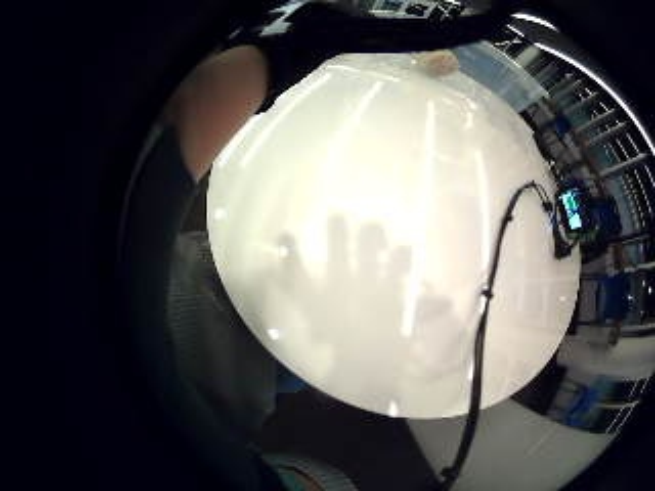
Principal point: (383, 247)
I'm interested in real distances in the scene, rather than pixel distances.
What is the distance between the point at (404, 373) and the point at (422, 311), measured point to point?
Answer: 76 mm
Check whether the distance from the camera to the point at (340, 375) is below 89 mm.
Answer: No
what is distance of the point at (422, 311) to the camera
Answer: 177 mm
What's the length of the vector from the point at (340, 375) to the point at (416, 373)?
Answer: 86 mm
